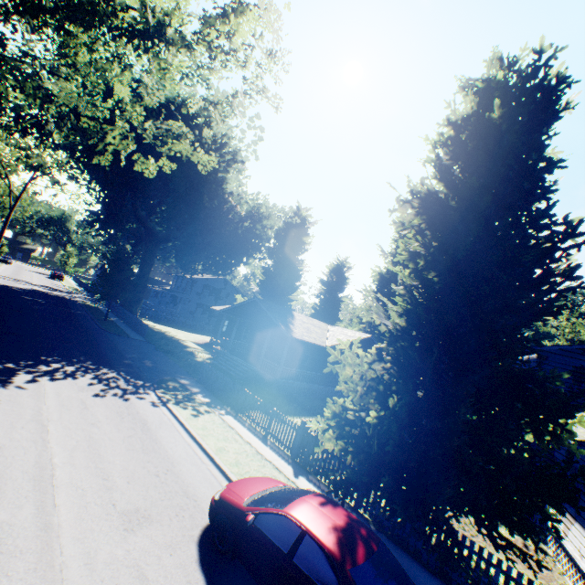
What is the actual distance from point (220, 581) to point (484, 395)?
24.3 ft

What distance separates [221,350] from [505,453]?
2464cm

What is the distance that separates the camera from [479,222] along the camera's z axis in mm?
7441

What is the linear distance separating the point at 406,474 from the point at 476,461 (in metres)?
1.75

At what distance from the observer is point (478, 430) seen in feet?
25.2

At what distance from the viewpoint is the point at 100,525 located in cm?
605

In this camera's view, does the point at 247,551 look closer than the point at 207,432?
Yes

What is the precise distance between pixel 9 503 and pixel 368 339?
27.2 m

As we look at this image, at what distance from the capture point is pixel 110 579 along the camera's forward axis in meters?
5.05

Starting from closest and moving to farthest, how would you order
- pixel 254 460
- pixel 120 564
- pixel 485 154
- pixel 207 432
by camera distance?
pixel 120 564 → pixel 485 154 → pixel 254 460 → pixel 207 432

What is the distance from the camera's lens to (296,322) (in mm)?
26016

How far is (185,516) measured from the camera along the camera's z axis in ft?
23.0

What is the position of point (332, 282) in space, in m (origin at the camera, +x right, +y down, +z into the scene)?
(5.80, -1.40, 42.66)

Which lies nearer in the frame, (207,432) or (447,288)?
(447,288)

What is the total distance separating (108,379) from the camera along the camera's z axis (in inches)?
560

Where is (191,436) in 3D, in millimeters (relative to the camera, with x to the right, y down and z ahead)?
(-3858, 5499, 11172)

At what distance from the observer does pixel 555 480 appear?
22.4ft

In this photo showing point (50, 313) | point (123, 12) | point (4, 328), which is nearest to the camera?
point (123, 12)

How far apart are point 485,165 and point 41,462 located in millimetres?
14161

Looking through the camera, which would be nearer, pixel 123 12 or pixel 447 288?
pixel 123 12

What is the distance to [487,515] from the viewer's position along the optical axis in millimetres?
7070

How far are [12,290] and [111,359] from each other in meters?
24.1

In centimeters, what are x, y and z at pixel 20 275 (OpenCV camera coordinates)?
(-4480, -279, 4819)
